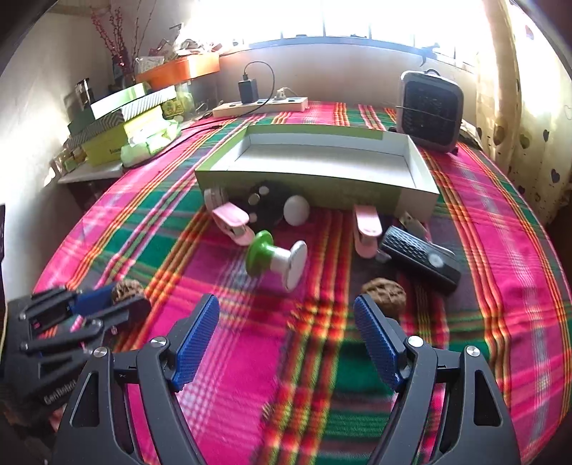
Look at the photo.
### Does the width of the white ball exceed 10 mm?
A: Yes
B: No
A

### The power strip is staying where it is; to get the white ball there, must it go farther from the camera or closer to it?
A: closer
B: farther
B

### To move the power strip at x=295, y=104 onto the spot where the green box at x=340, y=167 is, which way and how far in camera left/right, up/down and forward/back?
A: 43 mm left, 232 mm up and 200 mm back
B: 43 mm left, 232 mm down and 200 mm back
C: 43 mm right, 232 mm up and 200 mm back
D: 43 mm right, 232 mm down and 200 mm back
D

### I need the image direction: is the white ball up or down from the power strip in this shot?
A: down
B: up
A

